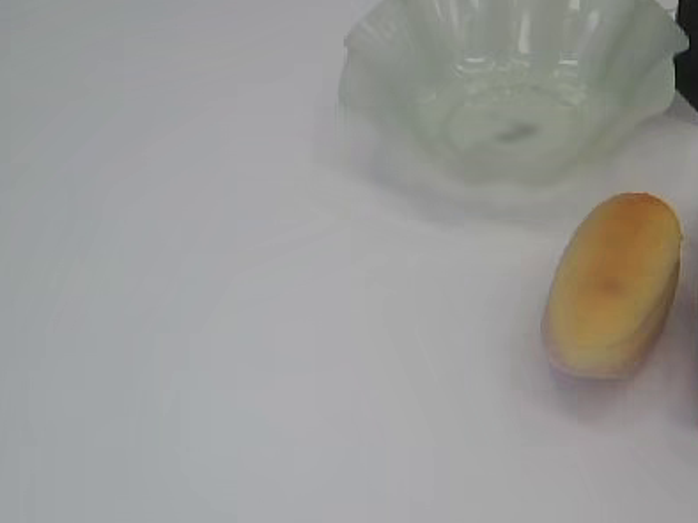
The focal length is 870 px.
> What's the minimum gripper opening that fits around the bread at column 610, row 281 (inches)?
I'd say 2.3 in.
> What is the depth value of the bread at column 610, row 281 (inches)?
I'd say 16.0 in.
